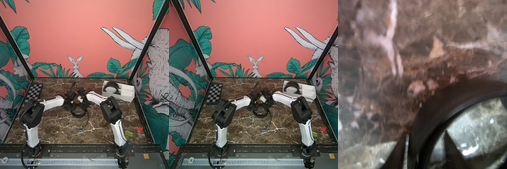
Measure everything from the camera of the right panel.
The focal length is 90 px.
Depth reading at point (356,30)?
around 6.9 centimetres

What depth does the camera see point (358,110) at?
around 8.5 centimetres

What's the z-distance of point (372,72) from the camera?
around 7.8 centimetres

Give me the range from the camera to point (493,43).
around 8.3 centimetres

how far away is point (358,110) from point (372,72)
around 3.4 centimetres

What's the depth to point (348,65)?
around 7.4 centimetres

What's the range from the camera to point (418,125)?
around 8.3 centimetres

